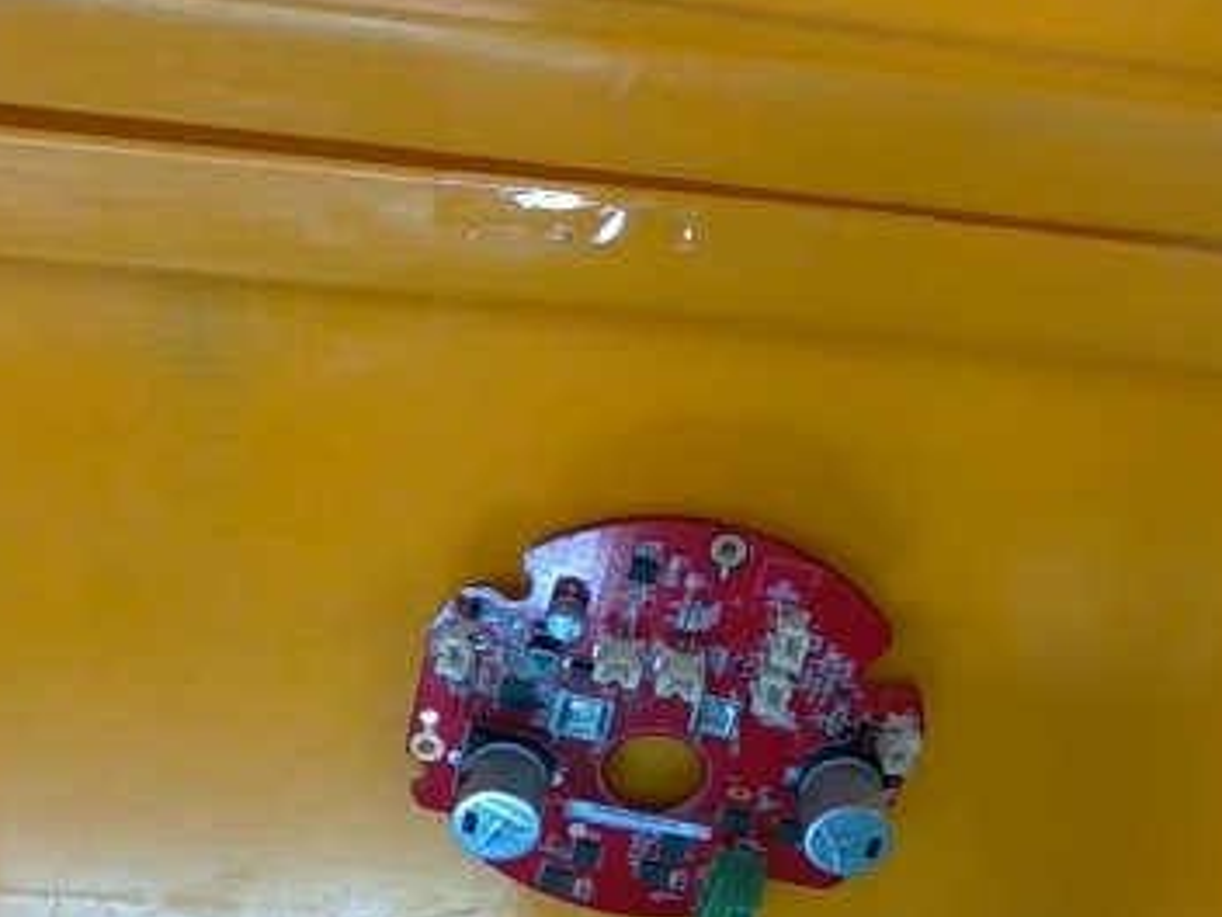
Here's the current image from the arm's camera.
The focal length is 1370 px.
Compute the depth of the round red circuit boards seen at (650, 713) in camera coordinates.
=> Approximately 24.7 cm.
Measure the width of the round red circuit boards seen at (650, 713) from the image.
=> Approximately 9.1 cm.
